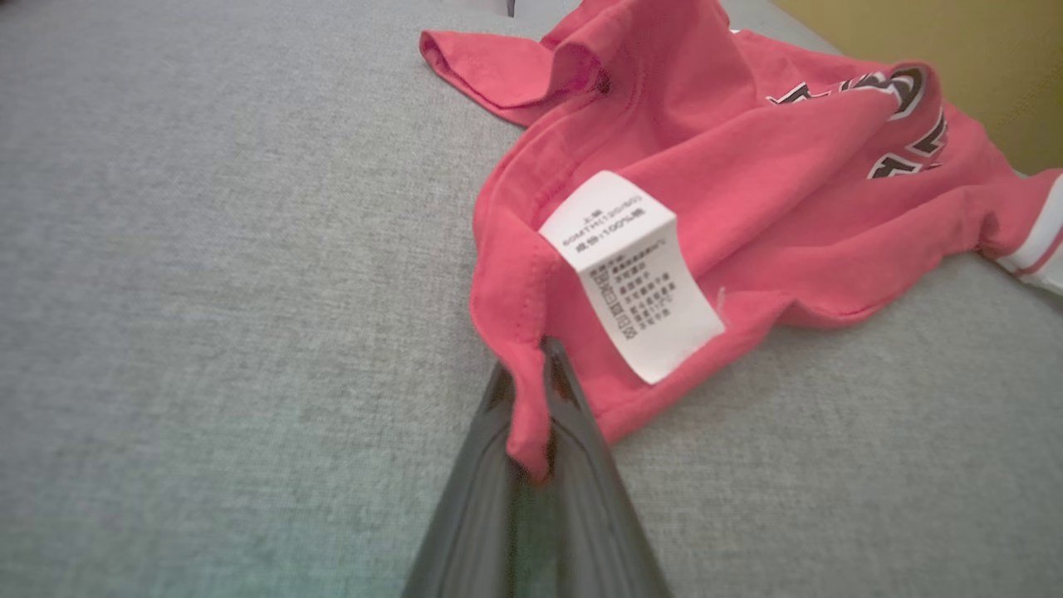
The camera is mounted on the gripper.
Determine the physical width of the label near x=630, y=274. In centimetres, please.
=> 2.6 cm
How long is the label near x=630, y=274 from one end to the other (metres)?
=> 0.054 m
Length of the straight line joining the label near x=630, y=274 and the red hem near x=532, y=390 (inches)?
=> 1.5 in
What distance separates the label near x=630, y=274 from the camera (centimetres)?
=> 9.6 cm
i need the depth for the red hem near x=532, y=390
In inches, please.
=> 3.1 in
